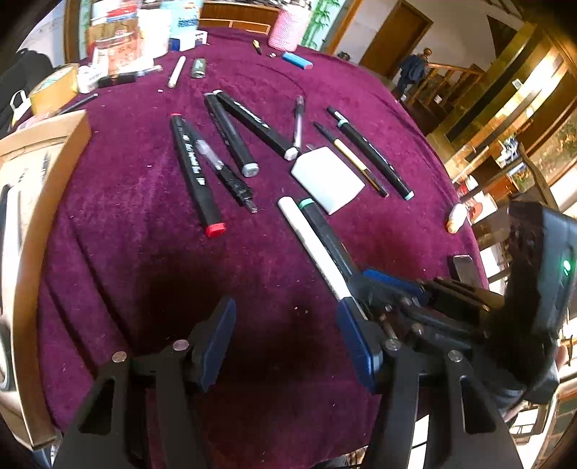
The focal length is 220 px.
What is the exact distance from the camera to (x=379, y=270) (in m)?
0.198

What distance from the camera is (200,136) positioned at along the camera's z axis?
190mm

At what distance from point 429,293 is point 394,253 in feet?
0.258

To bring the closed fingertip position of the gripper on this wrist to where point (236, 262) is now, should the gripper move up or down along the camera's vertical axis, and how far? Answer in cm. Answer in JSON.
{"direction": "up", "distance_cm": 2.0}

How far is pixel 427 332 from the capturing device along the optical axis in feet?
0.300

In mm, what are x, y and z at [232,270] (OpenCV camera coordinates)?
(-39, 20, 154)

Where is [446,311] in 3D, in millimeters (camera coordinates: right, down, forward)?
(121, 53, 130)

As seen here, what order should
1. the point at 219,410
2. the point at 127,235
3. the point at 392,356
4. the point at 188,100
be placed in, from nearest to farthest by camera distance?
the point at 392,356, the point at 219,410, the point at 127,235, the point at 188,100

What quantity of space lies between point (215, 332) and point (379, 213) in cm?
21.3

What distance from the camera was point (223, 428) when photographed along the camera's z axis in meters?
0.101

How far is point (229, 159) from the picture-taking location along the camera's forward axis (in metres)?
0.199

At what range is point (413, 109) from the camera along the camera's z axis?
92.73 inches

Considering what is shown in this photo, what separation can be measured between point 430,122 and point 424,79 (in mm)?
695

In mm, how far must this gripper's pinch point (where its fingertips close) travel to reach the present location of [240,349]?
47

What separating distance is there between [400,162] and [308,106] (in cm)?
17.4

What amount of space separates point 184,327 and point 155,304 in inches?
0.98

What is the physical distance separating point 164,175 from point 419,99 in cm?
369.4

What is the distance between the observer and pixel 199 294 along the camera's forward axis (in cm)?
13.9

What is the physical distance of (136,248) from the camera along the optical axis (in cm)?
13.5

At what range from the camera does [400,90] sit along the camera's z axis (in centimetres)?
235.9

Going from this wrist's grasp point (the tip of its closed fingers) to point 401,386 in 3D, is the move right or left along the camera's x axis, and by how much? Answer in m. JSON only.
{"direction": "right", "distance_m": 0.036}

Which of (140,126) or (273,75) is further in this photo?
(273,75)

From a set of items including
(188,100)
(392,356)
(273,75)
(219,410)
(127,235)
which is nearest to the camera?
(392,356)

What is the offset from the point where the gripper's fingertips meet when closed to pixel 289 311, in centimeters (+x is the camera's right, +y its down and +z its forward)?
(0.2, 1.5, 2.4)

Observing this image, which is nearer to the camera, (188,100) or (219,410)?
(219,410)

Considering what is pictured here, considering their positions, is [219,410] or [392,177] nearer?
[219,410]

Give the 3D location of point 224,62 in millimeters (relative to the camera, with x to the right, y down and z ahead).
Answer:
(-117, -336, 302)
